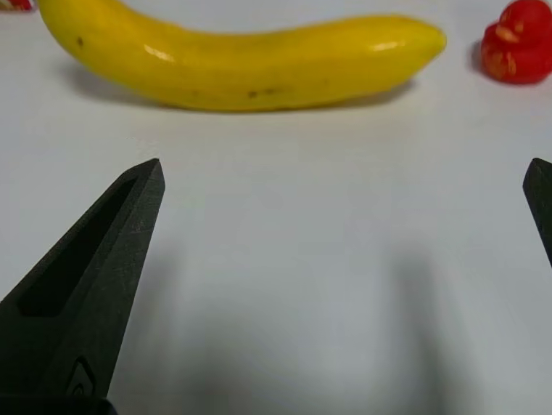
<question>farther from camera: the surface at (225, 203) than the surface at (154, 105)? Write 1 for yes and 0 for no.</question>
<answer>0</answer>
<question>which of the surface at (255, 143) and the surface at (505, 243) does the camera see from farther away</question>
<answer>the surface at (255, 143)</answer>
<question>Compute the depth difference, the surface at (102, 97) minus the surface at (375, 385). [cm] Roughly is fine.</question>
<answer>11 cm</answer>
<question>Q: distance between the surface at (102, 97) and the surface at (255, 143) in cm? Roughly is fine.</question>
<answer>10 cm</answer>
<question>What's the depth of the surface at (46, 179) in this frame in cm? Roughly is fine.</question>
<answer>24 cm</answer>
